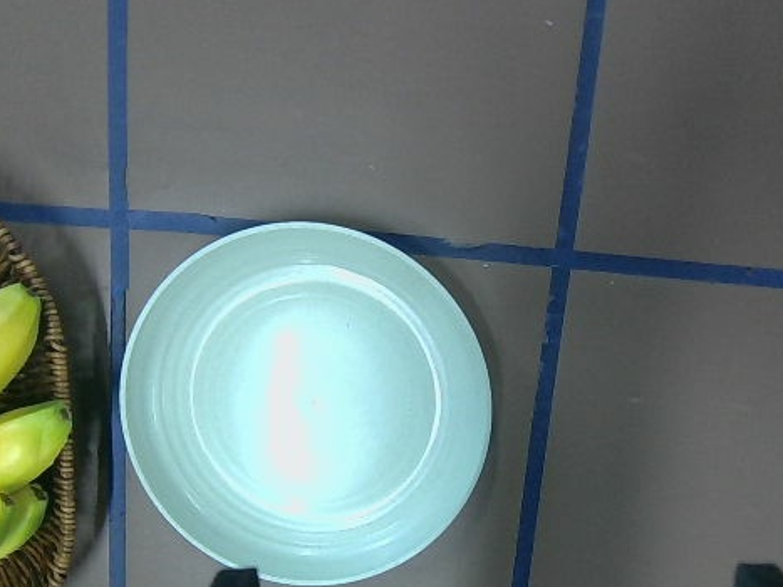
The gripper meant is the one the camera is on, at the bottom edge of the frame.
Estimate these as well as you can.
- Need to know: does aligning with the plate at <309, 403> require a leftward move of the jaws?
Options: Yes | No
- Yes
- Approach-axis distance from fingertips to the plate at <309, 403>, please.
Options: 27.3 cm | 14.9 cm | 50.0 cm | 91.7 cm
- 27.3 cm
